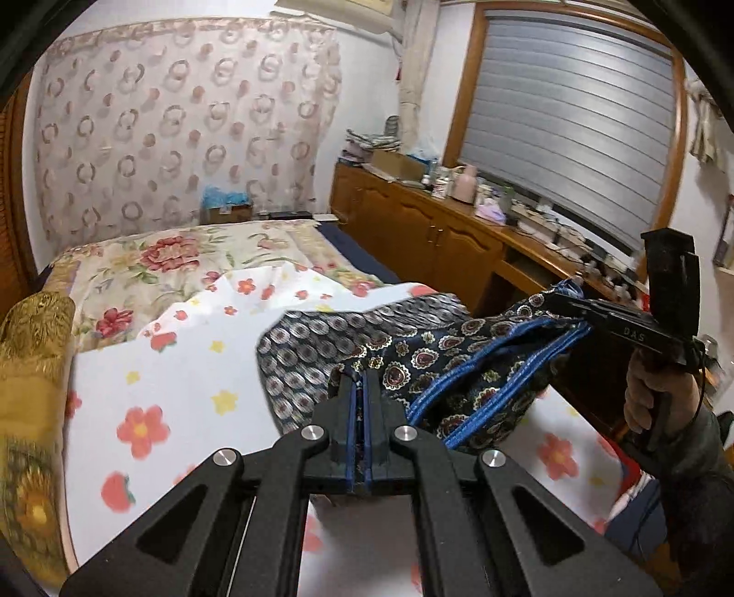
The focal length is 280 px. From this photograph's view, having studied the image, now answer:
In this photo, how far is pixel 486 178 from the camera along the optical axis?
154.4cm

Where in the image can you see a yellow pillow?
(32,340)

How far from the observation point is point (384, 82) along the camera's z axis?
173.4 cm

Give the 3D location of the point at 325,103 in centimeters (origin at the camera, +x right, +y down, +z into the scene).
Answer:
(-24.6, -147.1, 163.6)

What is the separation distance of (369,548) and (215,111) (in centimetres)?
204.8

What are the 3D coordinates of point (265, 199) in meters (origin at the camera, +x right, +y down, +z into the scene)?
(-0.674, -0.776, 1.854)

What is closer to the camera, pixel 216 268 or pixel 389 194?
pixel 216 268

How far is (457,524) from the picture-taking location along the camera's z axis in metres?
0.04

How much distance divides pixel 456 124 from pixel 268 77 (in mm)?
1298

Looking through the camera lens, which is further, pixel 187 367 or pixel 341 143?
pixel 341 143

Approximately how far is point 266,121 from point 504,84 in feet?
5.21

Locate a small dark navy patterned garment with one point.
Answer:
(464, 367)

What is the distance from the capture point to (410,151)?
5.939ft

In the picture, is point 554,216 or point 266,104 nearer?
point 554,216

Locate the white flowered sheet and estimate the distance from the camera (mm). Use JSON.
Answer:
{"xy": [183, 376], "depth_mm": 237}

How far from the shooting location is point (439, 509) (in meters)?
0.05

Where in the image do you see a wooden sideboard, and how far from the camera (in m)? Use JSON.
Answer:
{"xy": [440, 229], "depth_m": 1.416}

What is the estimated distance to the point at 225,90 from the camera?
124.3cm

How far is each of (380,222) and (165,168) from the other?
4.847 feet

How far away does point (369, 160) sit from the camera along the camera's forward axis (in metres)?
1.77

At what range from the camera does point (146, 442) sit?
0.562ft
